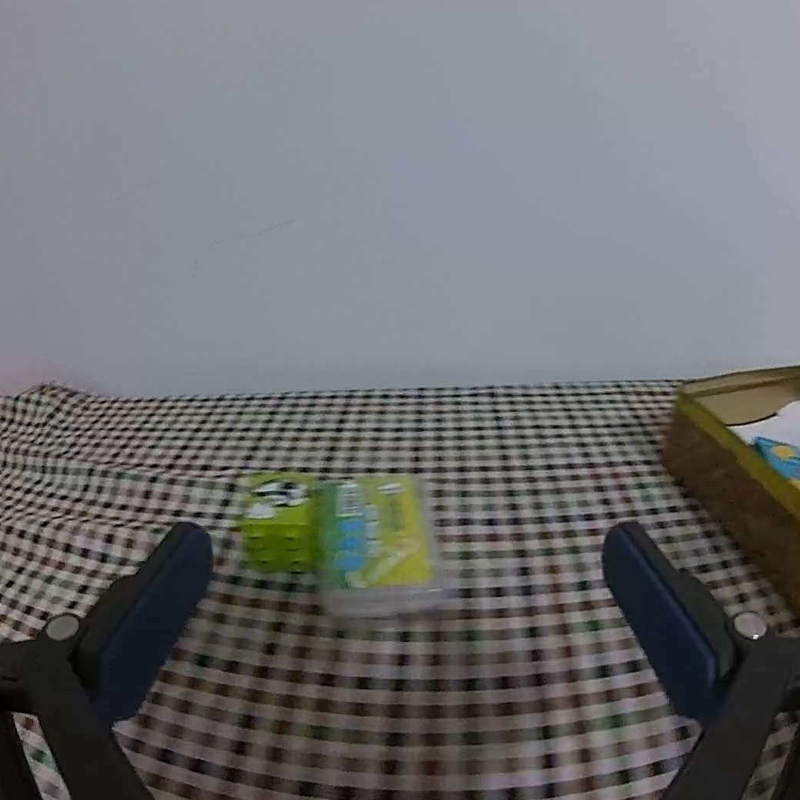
Operator: Which object has the greater depth, the black-and-white checked cloth or the green packet at (x=378, y=544)?
Robot: the green packet
Operator: Confirm or deny: the green packet at (x=378, y=544) is wider than 0.8 in. Reply YES or NO.
Robot: YES
Operator: At what distance from the camera does the small green box appear?
Robot: 7.7 in
